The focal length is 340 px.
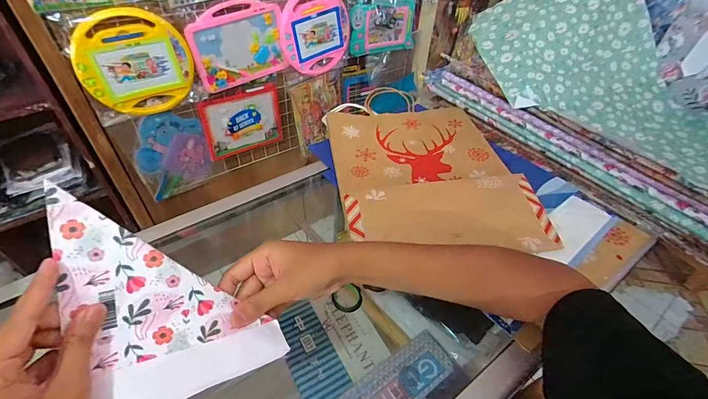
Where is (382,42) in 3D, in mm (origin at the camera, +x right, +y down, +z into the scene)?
(112, -621, 1353)

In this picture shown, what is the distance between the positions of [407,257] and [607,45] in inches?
21.47

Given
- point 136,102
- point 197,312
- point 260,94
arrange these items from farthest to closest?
point 260,94 → point 136,102 → point 197,312

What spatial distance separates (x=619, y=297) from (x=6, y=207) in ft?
8.109

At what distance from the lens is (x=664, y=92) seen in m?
0.559

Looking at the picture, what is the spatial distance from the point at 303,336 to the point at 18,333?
16.08 inches

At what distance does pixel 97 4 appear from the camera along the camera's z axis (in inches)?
33.00

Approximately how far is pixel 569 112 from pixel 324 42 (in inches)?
35.86

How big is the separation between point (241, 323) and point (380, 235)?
19.5 cm

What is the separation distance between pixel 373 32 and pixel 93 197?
1.147m

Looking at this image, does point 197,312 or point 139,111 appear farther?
point 139,111

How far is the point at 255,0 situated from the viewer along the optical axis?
3.373 ft

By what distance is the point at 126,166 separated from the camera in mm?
1126

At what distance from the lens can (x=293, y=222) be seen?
1.459m

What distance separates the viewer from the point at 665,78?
0.559m

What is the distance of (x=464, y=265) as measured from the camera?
317 mm

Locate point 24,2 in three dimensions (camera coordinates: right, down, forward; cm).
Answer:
(-75.3, -44.9, 78.1)

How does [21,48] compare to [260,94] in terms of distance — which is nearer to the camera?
[21,48]

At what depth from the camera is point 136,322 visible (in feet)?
0.825

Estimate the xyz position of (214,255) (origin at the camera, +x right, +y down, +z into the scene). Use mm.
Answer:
(-584, 234, 1429)

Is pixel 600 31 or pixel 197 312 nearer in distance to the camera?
pixel 197 312

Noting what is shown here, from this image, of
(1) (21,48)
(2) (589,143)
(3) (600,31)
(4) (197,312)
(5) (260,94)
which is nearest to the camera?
(4) (197,312)

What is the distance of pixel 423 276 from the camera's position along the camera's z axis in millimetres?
319
